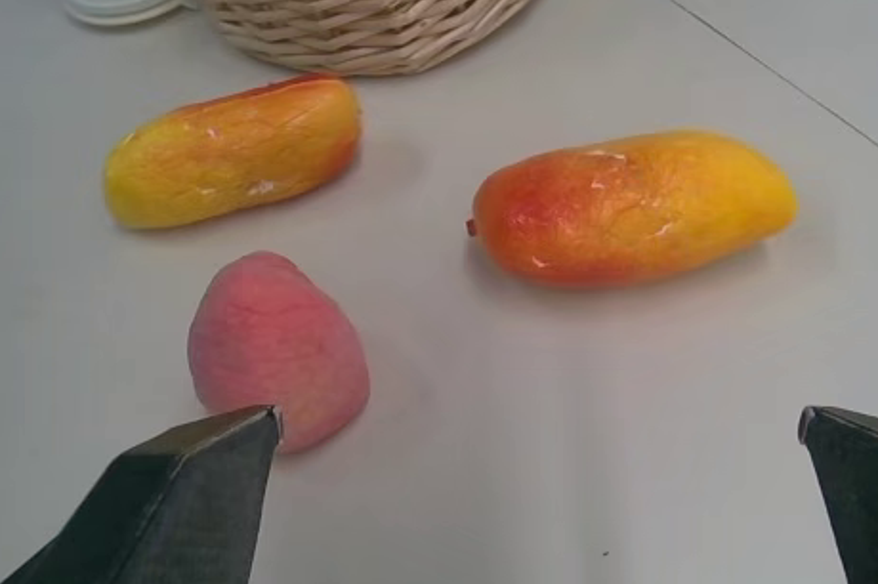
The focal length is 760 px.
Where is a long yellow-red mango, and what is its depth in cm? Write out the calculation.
Location: (235, 153)
Edges: (105, 185), (361, 121)
Size in pixels = sqrt((361 - 105)**2 + (185 - 121)**2) = 264 px
Actual size ~ 10.6 cm
Distance from the camera = focal length * actual size / size in pixels = 760 * 10.6 / 264 = 30.5 cm
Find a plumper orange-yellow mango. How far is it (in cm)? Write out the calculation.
Location: (632, 205)
Edges: (480, 238), (791, 182)
Size in pixels = sqrt((791 - 480)**2 + (238 - 182)**2) = 316 px
Actual size ~ 11.2 cm
Distance from the camera = focal length * actual size / size in pixels = 760 * 11.2 / 316 = 26.9 cm
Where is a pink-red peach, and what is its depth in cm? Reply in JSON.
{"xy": [279, 348], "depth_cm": 23.6}
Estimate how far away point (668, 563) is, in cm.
23.0
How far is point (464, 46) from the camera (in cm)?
36.8
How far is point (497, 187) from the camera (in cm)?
27.1
